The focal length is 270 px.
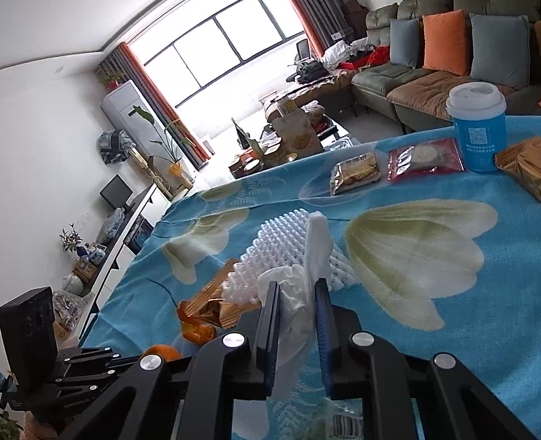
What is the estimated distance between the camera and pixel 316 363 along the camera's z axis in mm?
159

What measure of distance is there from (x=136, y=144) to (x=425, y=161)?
3.505m

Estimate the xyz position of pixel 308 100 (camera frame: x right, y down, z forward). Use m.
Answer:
(0.310, -1.020, 2.134)

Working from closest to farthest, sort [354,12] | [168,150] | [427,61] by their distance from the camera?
1. [427,61]
2. [354,12]
3. [168,150]

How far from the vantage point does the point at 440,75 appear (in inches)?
46.41

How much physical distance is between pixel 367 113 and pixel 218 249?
2.229 meters

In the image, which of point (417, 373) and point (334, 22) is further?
point (334, 22)

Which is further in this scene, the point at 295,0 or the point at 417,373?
the point at 295,0

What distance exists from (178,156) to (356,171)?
3.509m

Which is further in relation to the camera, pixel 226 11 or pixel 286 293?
pixel 226 11

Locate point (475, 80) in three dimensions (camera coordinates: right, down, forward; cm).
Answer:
(103.6, -73.8, 94.9)

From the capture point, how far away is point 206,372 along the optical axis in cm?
6.5

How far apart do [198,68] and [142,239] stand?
3267mm

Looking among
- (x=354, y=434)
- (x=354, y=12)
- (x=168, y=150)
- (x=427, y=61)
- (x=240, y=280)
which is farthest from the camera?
(x=168, y=150)

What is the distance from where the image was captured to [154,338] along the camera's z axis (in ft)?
0.880

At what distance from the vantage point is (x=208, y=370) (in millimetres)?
65

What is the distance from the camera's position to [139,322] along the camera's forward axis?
31.0 centimetres

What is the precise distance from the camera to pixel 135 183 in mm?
3107

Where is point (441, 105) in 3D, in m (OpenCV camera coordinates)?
(0.747, -0.519, 0.943)

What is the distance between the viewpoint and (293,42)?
12.947 ft

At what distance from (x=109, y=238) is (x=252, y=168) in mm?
1804

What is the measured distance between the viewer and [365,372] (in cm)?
6.6

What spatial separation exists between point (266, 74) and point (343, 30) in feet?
6.125
